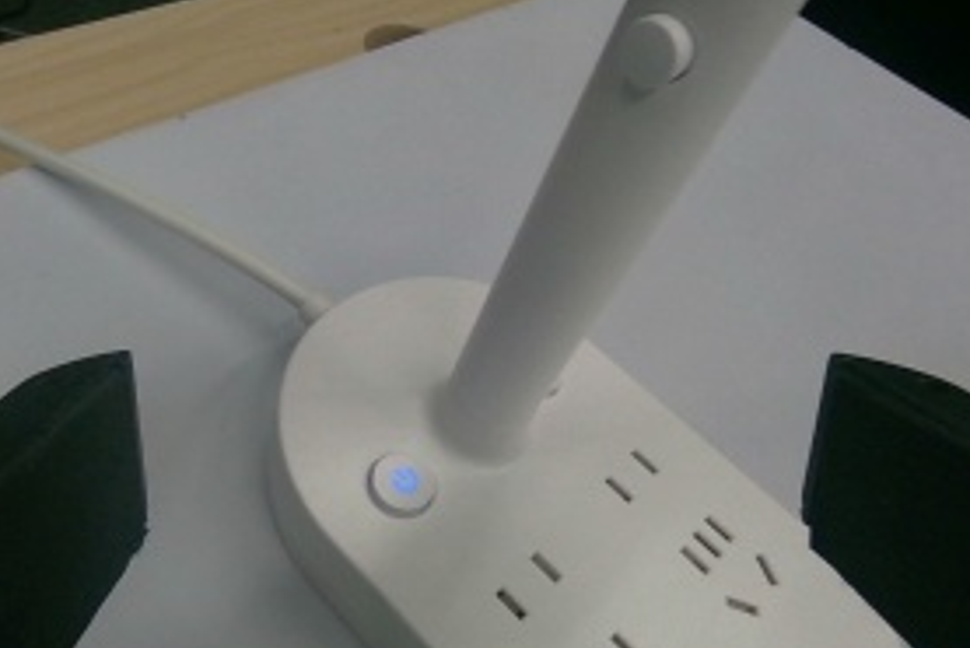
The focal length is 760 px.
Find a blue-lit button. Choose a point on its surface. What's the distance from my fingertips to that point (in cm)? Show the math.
Where the fingertips would meet: at (467, 387), depth ≈ 11.4 cm
Blue-lit button: at (400, 481), depth ≈ 17.8 cm
Forward = object depth - fingertip depth = 17.8 - 11.4 = 6.4 cm
Right of the fingertips ≈ -1.0 cm
Down from the fingertips ≈ 2.6 cm
Distance = √(forward² + right² + down²) = √(6.4² + (-1.0)² + 2.6²) = 7.0 cm
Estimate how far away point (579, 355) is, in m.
0.218
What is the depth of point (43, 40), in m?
0.332
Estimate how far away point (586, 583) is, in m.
0.175
